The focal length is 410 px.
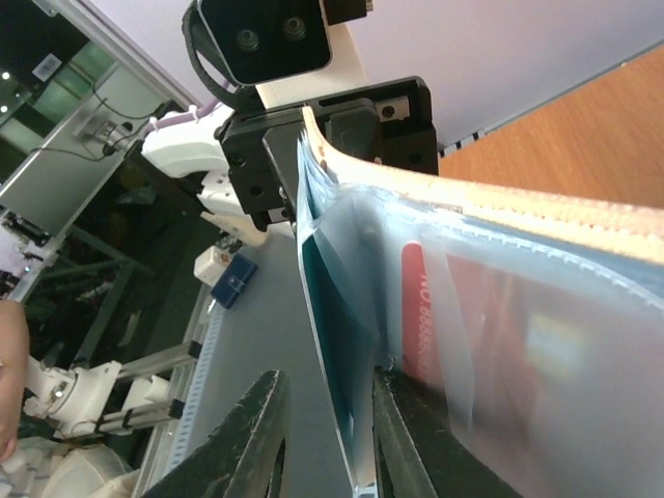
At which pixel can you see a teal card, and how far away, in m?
(337, 301), 0.092 m

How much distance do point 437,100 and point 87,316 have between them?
3.548m

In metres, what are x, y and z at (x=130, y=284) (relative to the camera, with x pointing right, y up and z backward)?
(-1.753, -0.342, -3.578)

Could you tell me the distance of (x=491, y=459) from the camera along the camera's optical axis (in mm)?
87

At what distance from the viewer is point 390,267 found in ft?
0.277

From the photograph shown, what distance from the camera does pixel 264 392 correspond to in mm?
79

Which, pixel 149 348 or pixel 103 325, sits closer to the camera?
pixel 149 348

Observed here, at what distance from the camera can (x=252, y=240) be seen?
0.857 meters

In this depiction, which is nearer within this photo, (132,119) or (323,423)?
(323,423)

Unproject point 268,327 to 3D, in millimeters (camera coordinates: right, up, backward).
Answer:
(-103, -138, -693)

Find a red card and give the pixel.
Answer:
(488,311)

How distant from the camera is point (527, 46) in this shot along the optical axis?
586 millimetres

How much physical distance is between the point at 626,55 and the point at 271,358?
691mm

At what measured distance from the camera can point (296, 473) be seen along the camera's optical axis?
0.491m

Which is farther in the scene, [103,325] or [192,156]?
[103,325]

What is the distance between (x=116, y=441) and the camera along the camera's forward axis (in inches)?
35.02

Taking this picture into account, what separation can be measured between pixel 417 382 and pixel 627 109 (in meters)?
0.547

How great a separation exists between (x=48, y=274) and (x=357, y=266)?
150.62 inches

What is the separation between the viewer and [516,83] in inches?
24.83
